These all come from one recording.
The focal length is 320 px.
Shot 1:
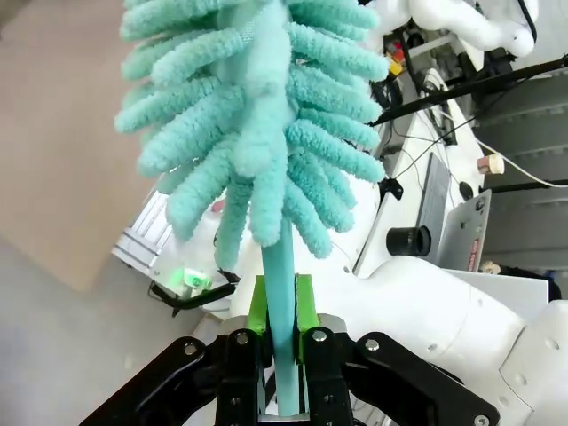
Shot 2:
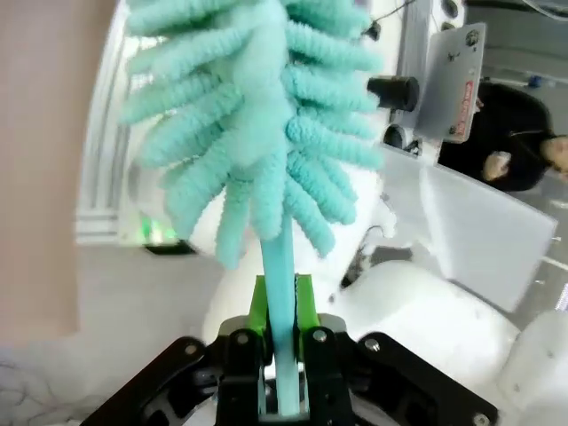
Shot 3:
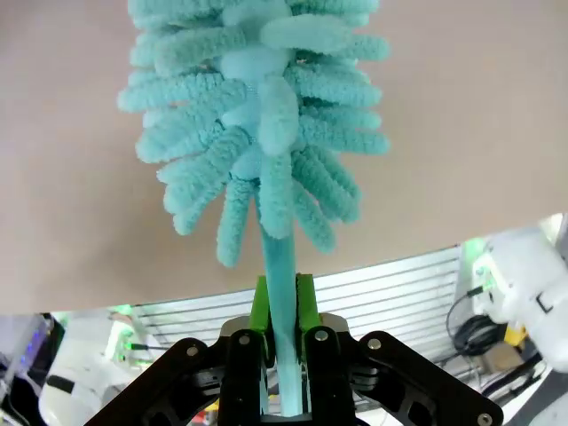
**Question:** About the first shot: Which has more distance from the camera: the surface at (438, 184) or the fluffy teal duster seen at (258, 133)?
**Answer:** The surface at (438, 184)

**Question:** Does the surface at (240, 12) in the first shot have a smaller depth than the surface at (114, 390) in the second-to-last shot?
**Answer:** Yes

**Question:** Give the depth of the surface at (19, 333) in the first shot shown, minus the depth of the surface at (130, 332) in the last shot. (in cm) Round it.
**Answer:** 38 cm

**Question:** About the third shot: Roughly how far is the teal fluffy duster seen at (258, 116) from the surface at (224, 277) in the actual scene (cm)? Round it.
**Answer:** About 25 cm

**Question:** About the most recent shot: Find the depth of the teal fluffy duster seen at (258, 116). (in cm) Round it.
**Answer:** About 8 cm

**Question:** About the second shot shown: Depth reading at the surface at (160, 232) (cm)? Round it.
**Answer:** About 57 cm

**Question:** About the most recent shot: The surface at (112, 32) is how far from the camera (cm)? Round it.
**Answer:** About 19 cm

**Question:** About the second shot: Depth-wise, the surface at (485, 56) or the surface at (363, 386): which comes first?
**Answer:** The surface at (363, 386)

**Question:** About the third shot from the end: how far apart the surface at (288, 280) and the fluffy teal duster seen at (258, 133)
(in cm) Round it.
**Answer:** About 6 cm

